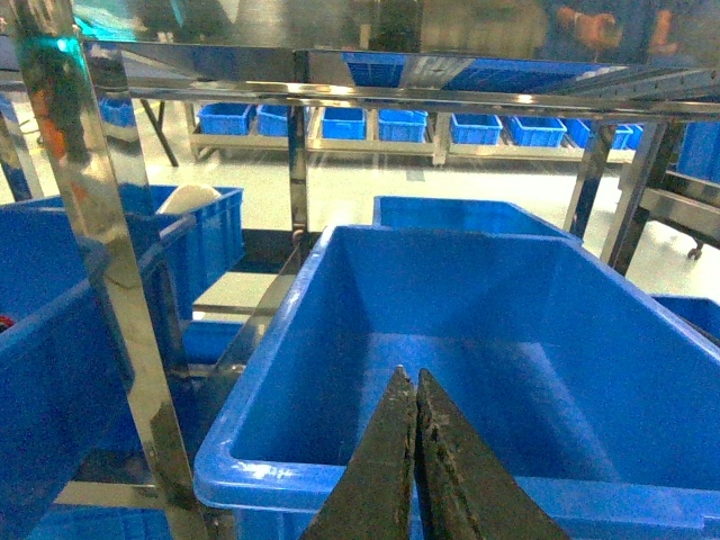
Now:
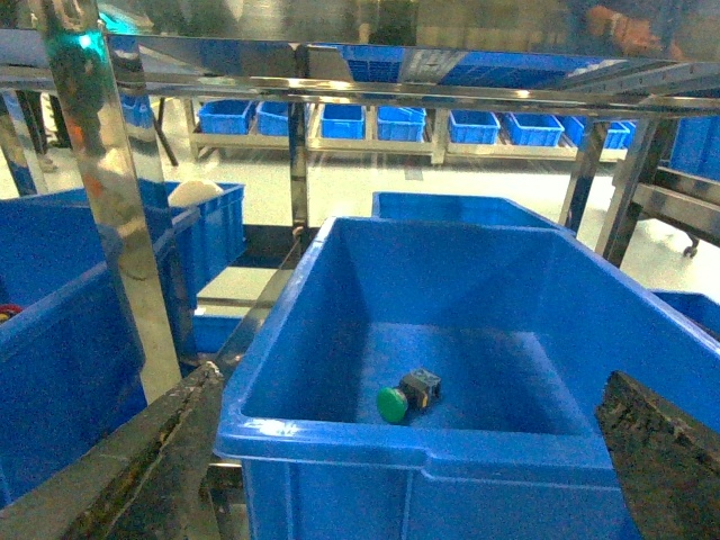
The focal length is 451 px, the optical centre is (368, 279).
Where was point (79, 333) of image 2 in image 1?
[64, 352]
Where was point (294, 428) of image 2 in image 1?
[287, 473]
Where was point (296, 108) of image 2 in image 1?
[295, 111]
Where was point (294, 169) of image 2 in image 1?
[293, 171]
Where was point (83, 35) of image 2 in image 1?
[59, 40]
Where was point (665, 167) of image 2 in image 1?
[673, 171]
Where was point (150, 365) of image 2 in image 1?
[137, 388]
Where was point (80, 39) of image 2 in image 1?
[57, 44]
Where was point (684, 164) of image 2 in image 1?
[692, 169]
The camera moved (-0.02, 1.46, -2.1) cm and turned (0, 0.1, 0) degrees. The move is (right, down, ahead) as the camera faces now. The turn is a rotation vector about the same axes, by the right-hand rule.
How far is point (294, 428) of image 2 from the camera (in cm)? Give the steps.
In image 1: (287, 473)
Lens distortion: small
With the camera's turn undone = (287, 473) rotated by (0, -0.1, 0) degrees = (286, 473)
Disparity in y = 473 − 428 = 45 px
Pixels from centre = 473 − 279 = 194 px
Depth = (focal length × move down − pixels from centre × move ahead) ÷ disparity = (451 × 1.46 − 194 × (-2.1)) ÷ 45 = (658.46 − (-407.4)) ÷ 45 = 1065.86 ÷ 45 = 23.7 cm
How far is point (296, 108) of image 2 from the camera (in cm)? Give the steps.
In image 1: (295, 111)
Lens distortion: small
With the camera's turn undone = (295, 111) rotated by (0, -0.1, 0) degrees = (294, 111)
Disparity in y = 111 − 108 = 3 px, too small to triangulate
Estimated depth ≈ 94.8 cm
